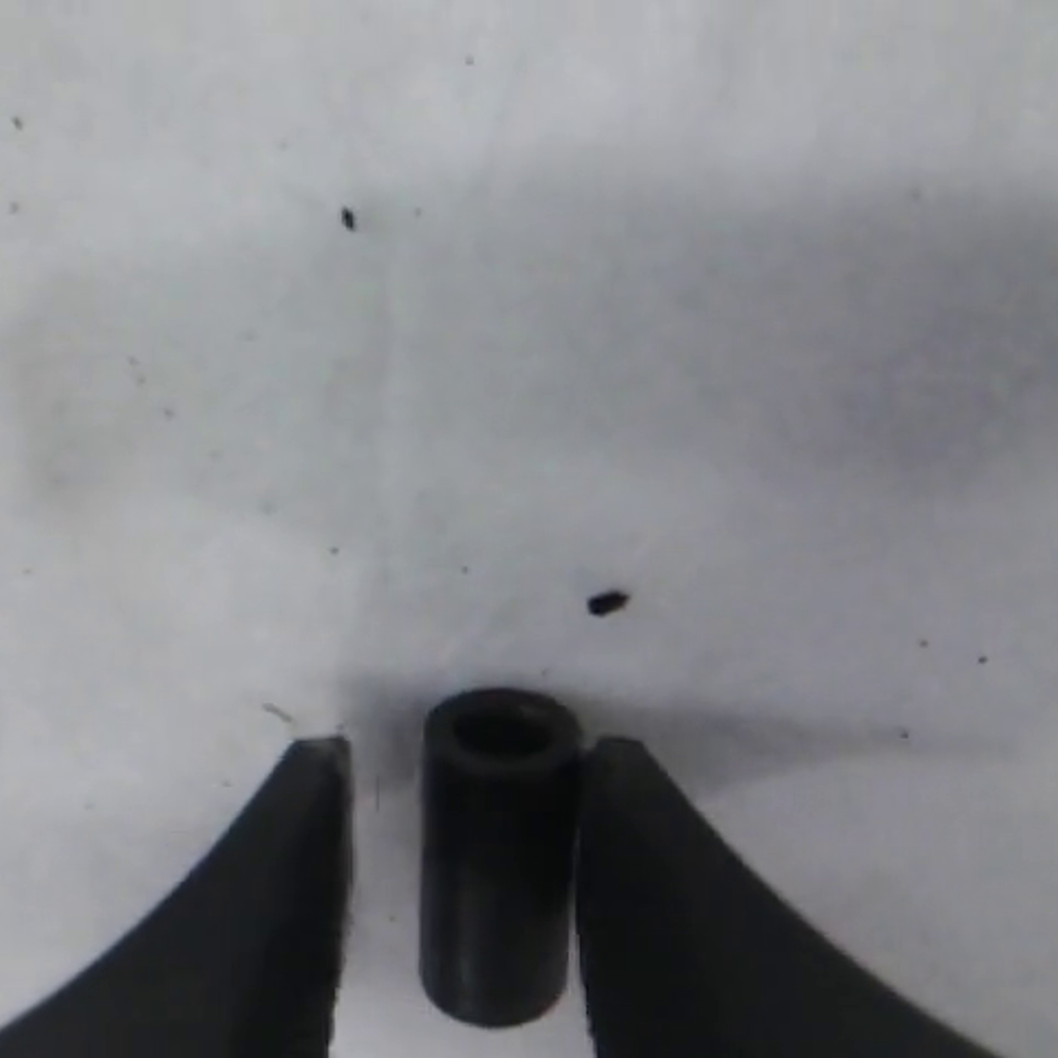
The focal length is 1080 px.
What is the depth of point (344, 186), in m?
0.108
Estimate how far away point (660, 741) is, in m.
0.131
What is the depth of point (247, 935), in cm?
7.3
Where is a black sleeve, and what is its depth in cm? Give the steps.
Position in the image: (499, 882)
Edges: (422, 857), (572, 859)
Apparent span = sqrt((572 - 422)^2 + (859 - 857)^2) = 150 px
Actual span: about 1.5 cm
Distance = focal length * actual span / apparent span = 1080 * 1.5 / 150 = 10.8 cm
